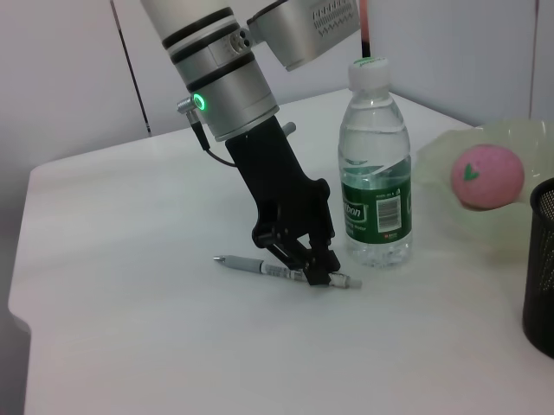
### Which of these two is further from the camera: the bottle at (374, 144), the pen holder at (539, 291)? Tell me briefly.
The more distant is the bottle.

### I need the length of the bottle at (374, 144). Tell me briefly.
Maybe 7.1 in.

### open gripper how much for the bottle at (374, 144)? Tell me briefly.
My estimate is 2.3 in.

### how far the bottle at (374, 144) from the pen holder at (539, 291)
Tell me briefly.
Straight line: 6.2 in.

